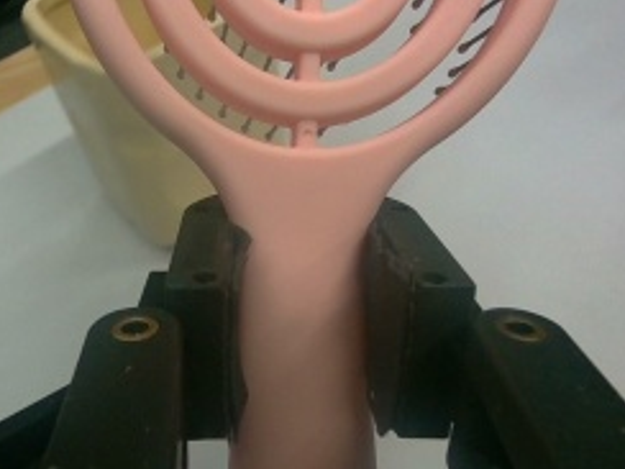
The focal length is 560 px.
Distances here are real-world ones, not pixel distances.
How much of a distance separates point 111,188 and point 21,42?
156.0cm

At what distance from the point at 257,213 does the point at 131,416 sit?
0.03 metres

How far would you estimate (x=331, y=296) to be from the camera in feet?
0.26

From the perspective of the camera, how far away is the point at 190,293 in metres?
0.07

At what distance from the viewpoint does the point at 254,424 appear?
0.266ft

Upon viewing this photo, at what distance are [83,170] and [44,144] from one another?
0.129 feet

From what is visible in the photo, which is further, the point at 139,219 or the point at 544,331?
the point at 139,219

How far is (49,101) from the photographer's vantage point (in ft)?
1.16

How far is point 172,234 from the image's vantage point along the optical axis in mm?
258

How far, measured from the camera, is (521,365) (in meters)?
0.06

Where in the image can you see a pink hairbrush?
(313, 80)

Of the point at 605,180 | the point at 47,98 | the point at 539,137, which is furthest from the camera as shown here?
the point at 47,98

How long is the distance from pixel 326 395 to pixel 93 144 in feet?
0.64

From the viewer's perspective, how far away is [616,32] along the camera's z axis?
14.53 inches

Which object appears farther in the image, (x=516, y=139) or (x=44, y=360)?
(x=516, y=139)

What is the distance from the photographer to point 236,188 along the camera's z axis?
0.249 feet

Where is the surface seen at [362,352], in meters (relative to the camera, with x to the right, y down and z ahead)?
(0.007, 0.017, 0.084)

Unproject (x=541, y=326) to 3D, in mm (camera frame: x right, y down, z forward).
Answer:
(27, 11, 71)
